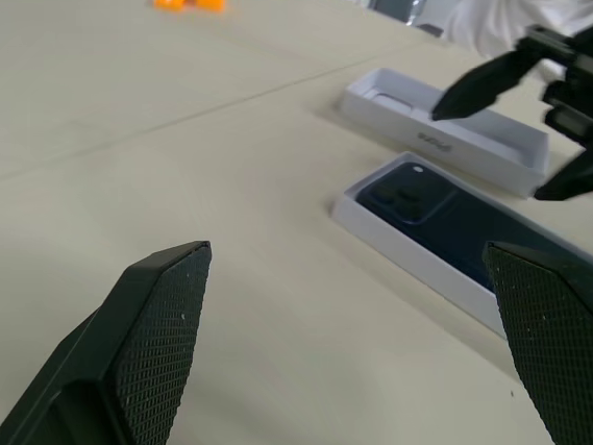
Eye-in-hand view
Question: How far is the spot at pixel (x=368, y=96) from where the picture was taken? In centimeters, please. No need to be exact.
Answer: It's about 40 centimeters away.

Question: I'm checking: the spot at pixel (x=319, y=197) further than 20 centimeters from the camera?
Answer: Yep

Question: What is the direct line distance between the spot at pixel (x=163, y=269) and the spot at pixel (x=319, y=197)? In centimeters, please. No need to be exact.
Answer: About 20 centimeters, straight-line.

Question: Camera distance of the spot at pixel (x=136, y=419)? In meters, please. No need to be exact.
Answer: Maybe 0.06 meters.

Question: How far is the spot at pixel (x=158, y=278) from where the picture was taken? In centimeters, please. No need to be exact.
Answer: 7 centimeters from the camera.

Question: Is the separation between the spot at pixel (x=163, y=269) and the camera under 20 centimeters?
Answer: Yep

